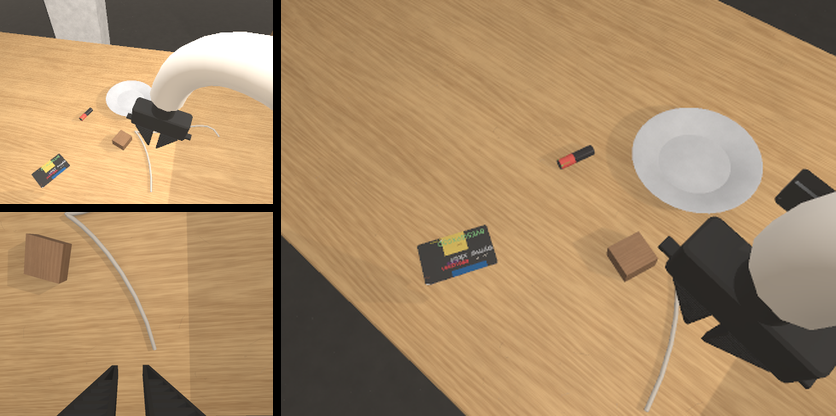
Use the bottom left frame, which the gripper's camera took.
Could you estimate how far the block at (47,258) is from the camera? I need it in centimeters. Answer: Somewhere near 20.4 cm.
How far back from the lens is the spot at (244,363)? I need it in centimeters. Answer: 24.9 cm from the camera.
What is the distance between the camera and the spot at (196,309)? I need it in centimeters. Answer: It's roughly 23.0 cm from the lens.
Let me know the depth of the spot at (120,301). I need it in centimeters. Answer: Roughly 23.6 cm from the viewpoint.
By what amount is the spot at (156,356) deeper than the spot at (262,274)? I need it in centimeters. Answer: That's about 4.7 cm.
